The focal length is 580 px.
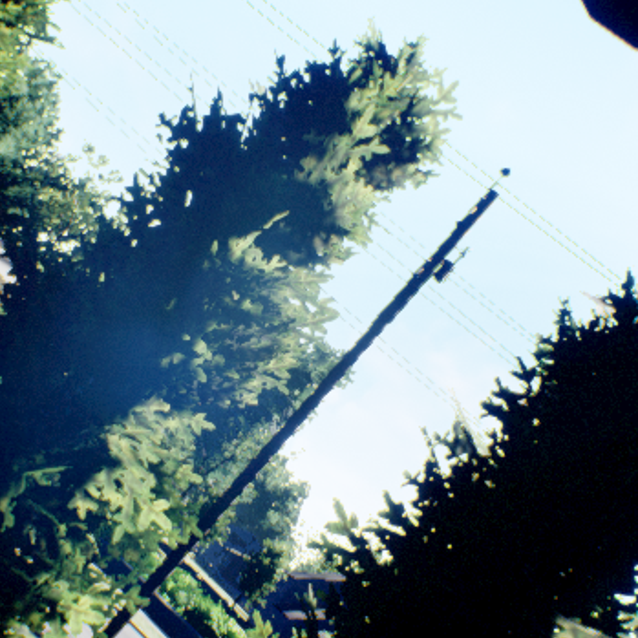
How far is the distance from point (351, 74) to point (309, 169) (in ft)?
5.63

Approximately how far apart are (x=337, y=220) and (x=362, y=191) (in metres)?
0.51

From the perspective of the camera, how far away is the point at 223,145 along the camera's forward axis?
22.7ft

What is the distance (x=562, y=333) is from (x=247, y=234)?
15.5 ft

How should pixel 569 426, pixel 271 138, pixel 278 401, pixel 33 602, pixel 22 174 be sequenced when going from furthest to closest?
pixel 278 401, pixel 22 174, pixel 271 138, pixel 569 426, pixel 33 602

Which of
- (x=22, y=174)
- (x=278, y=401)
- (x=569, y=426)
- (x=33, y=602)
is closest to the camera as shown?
(x=33, y=602)

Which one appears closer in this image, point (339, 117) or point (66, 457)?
point (66, 457)

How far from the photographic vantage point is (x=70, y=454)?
21.1ft

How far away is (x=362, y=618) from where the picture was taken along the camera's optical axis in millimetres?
6408

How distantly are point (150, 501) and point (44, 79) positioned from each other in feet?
209

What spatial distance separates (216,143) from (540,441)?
17.1ft

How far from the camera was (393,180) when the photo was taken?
869 cm

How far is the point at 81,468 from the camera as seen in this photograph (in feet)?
20.2

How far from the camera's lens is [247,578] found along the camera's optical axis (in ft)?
167

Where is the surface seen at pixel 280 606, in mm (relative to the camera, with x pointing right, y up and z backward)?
(-4358, -30342, -60874)

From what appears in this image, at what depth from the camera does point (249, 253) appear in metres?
6.92

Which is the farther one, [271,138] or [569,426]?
[271,138]

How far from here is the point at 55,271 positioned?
6.81 m

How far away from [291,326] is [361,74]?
3.36 m

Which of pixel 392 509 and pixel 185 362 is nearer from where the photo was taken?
pixel 185 362

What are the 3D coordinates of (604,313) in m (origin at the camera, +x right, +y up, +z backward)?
(4.39, 0.08, -9.70)

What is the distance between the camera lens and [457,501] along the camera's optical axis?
304 inches

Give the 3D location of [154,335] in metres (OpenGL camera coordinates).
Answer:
(-1.78, -0.17, -6.07)
